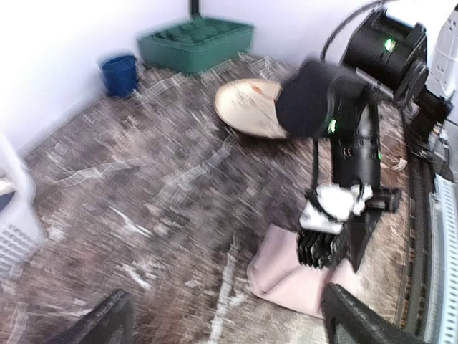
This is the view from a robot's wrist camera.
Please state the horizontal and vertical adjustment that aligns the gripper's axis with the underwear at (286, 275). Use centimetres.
To center the underwear at (286, 275) on the tool axis, the gripper moves 7.3 centimetres to the right and 13.4 centimetres down.
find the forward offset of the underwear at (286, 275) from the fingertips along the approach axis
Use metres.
Approx. 0.134 metres.
